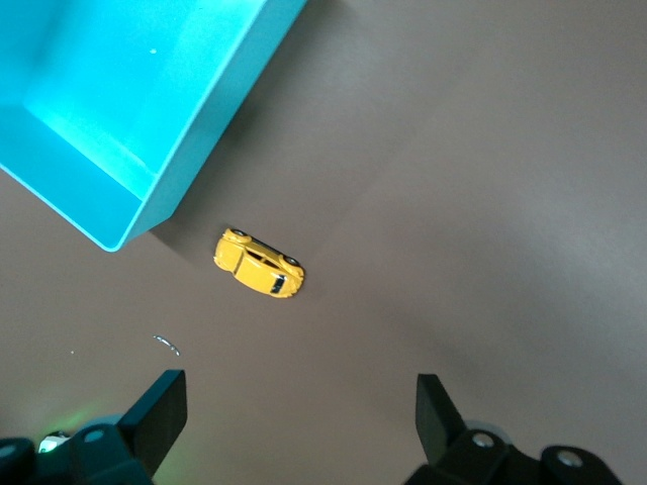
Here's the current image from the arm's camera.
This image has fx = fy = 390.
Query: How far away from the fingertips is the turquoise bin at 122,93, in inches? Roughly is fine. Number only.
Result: 17
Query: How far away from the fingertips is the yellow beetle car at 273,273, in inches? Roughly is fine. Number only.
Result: 11
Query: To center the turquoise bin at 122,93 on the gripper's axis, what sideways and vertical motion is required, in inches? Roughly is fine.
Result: 9 to the left, 8 up
